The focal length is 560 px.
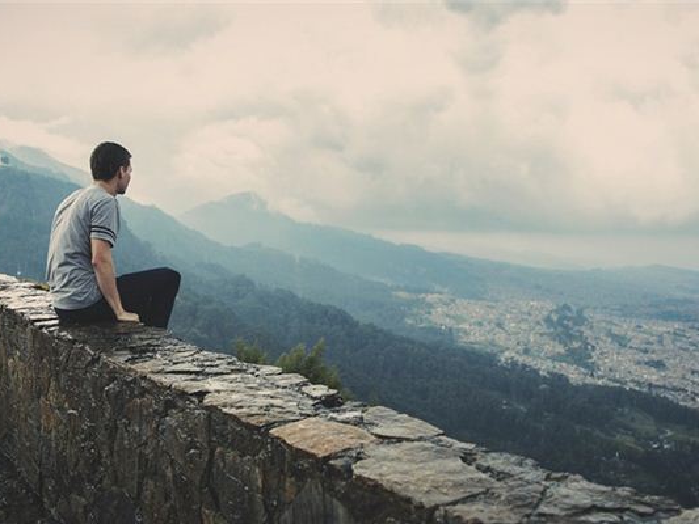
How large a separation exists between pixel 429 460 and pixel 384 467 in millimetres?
263

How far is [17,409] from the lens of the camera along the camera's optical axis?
5459mm

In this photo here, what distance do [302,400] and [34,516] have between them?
115 inches

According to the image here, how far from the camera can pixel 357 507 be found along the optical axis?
2.53 meters

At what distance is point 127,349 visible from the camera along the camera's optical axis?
15.0 feet

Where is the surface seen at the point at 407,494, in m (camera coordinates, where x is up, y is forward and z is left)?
(-0.98, 2.37, -0.24)

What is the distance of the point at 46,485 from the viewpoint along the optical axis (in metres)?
4.95

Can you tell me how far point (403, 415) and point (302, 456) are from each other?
0.99 m

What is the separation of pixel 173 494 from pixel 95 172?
3058mm

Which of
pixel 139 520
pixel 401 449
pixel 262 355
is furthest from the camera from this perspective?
pixel 262 355

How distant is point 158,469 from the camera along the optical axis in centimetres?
371

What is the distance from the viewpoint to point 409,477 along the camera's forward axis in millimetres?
2543

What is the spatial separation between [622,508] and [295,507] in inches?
58.7

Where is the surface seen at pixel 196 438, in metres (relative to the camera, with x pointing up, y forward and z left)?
(-1.08, 3.45, 0.93)

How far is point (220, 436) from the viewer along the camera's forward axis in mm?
3305

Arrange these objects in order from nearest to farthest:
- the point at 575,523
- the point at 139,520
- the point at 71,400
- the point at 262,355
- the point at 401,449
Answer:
the point at 575,523 < the point at 401,449 < the point at 139,520 < the point at 71,400 < the point at 262,355

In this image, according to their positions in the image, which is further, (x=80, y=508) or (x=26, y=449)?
(x=26, y=449)

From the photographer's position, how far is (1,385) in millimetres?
5789

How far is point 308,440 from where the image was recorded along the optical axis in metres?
2.92

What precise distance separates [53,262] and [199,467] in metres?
2.92

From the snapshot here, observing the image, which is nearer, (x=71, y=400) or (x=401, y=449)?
(x=401, y=449)

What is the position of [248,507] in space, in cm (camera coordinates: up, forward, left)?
(-134, 307, 55)

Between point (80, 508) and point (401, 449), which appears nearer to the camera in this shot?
point (401, 449)
